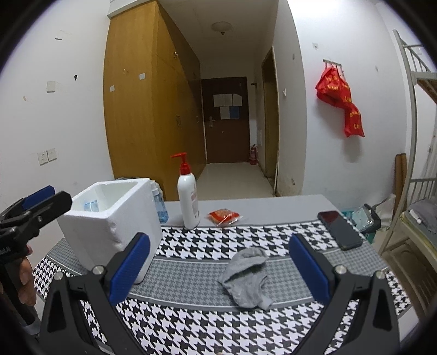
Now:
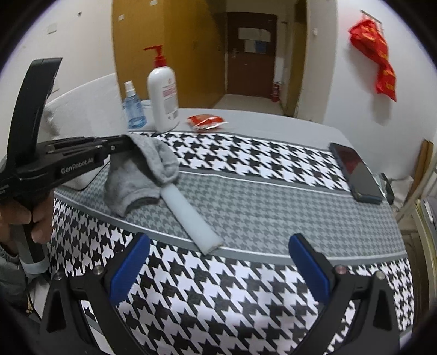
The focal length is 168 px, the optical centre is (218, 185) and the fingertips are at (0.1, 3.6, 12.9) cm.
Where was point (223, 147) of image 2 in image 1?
[246, 238]
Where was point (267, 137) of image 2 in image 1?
[273, 223]
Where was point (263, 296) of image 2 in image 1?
[290, 323]
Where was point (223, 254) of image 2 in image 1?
[266, 308]
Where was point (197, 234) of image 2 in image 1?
[249, 301]
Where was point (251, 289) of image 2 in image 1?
[282, 321]
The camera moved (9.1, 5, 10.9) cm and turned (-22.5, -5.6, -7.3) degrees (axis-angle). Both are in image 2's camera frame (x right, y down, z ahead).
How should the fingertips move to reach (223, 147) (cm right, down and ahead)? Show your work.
In image 1: (246, 238)
Lens distortion: small
Corrected for the turn = (246, 238) rotated by (22.5, 5.6, 7.3) degrees = (259, 175)
Parallax in x = 259 − 223 = 36 px
Pixels from centre = 259 − 218 = 41 px
Depth = (focal length × move right − pixels from centre × move ahead) / parallax = (168 × 9.1 − 41 × 10.9) / 36 = (1528.8 − 446.9) / 36 = 1081.9 / 36 = 30.1 cm
Right of the camera ≈ 0.8 cm
Down from the camera ≈ -7.0 cm
From the fingertips = (right, down, depth) − fingertips = (0.8, -7.0, 30.1) − (0.1, 3.6, 12.9) = (0.7, -10.6, 17.2) cm
Is that point where the fingertips would close? no
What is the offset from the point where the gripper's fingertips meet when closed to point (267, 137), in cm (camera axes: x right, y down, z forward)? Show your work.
In image 1: (273, 223)
Lens distortion: too large to triangulate
Depth ≈ 32.6 cm
Right of the camera ≈ 10.0 cm
Down from the camera ≈ -9.9 cm
From the fingertips = (right, down, depth) − fingertips = (10.0, -9.9, 32.6) − (0.1, 3.6, 12.9) = (9.9, -13.5, 19.7) cm
Is that point where the fingertips would close? no
